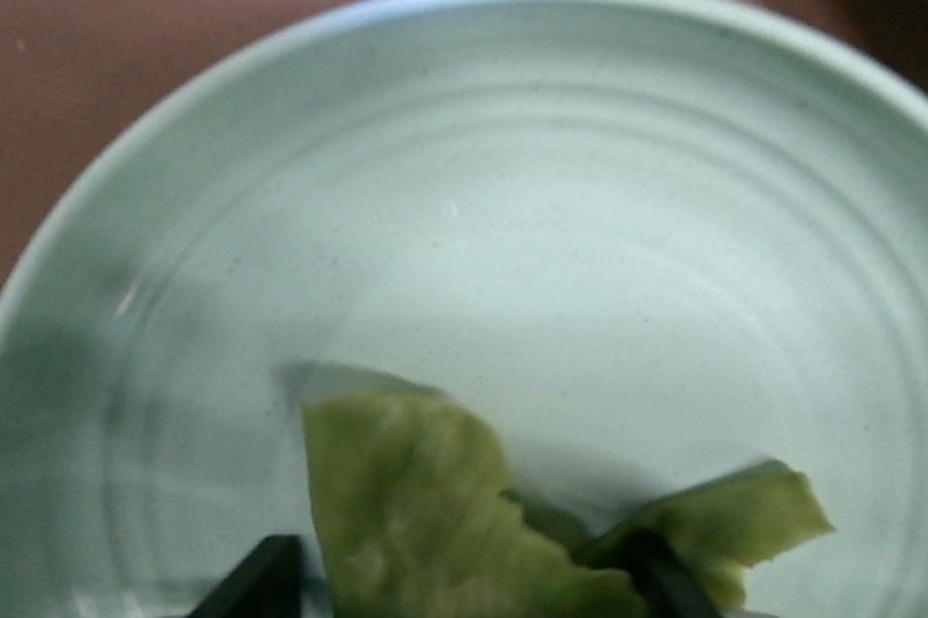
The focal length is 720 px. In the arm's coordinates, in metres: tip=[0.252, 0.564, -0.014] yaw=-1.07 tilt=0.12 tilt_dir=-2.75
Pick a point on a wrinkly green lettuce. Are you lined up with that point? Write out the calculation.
Wrinkly green lettuce: at (454, 582)
Where the gripper would land: (466, 546)
Gap right in the image ~ 0.000 m
Gap up in the image ~ 0.010 m, ignoring height (the point only appears below the landing spot because of the viewpoint)
Image right, in the arm's axes = (cos(yaw), sin(yaw)) = (cos(-1.07), sin(-1.07)) = (0.480, -0.877)
Image up, in the arm's axes = (-sin(yaw), cos(yaw)) = (0.877, 0.480)
Move = gap right * image right + gap up * image up = 0.000 * (0.480, -0.877) + 0.010 * (0.877, 0.480) = (0.009, 0.005) m
New position = tip + move = (0.252, 0.564) + (0.009, 0.005) = (0.261, 0.569) m
Length of the move = sqrt(0.009**2 + 0.005**2) = 0.010 m
Lined up (within 0.02 m)? 0.010 < 0.02, so yes
